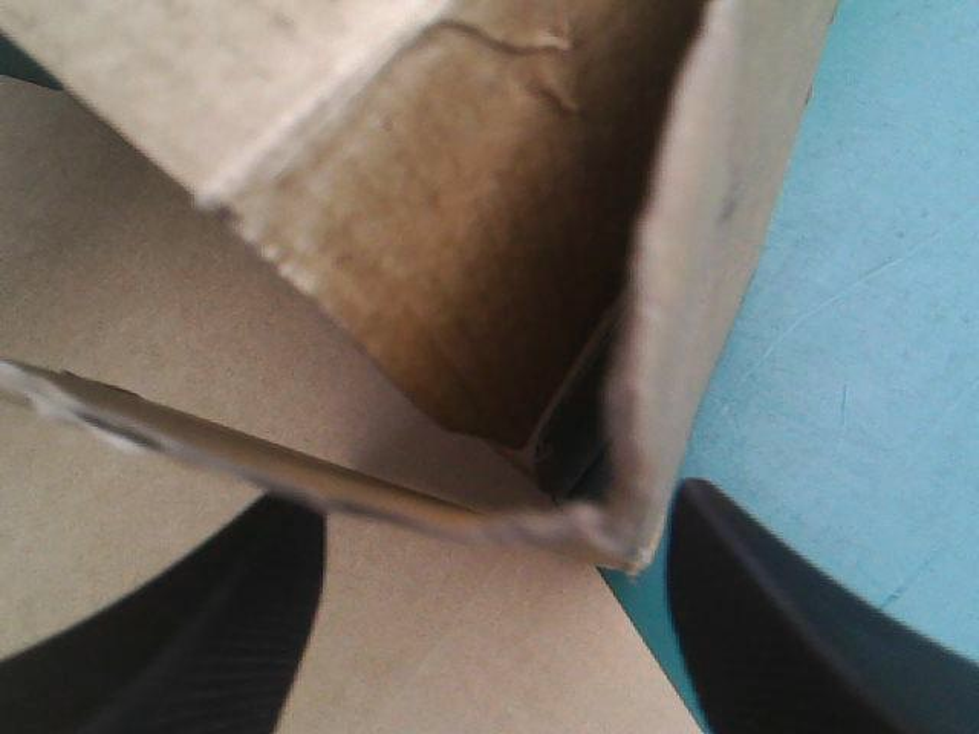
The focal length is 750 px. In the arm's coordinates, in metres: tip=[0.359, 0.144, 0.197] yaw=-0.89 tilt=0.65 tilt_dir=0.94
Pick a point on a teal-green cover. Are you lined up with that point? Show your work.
Teal-green cover: pixel (857, 306)
Where the gripper would land if it went straight down: (559, 534)
Gap right in the image: about 0.090 m
Gap up in the image: about 0.070 m
Image right, in the arm's axes = (cos(yaw), sin(yaw)) = (cos(-0.89), sin(-0.89)) = (0.629, -0.777)
Image up, in the arm's axes = (-sin(yaw), cos(yaw)) = (0.777, 0.629)
Move = gap right * image right + gap up * image up = 0.090 * (0.629, -0.777) + 0.070 * (0.777, 0.629) = (0.111, -0.026) m
Target = tip + move = (0.359, 0.144) + (0.111, -0.026) = (0.470, 0.118) m
Length of the move = sqrt(0.111^2 + (-0.026)^2) = 0.114 m
Lined up (within 0.02 m)? 0.114 >= 0.02, so no
